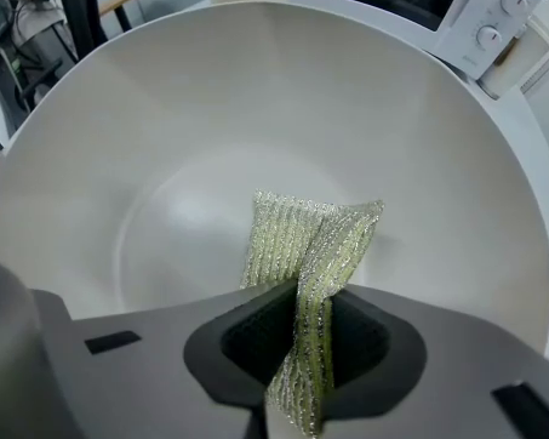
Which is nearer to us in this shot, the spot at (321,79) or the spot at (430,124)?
The spot at (430,124), I think.
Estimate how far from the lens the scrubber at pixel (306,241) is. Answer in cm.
I'd say 11.6 centimeters.
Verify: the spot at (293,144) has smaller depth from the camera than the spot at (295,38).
no
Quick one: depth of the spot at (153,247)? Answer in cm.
Maybe 13.9 centimeters.
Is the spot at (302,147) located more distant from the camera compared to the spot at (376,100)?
yes
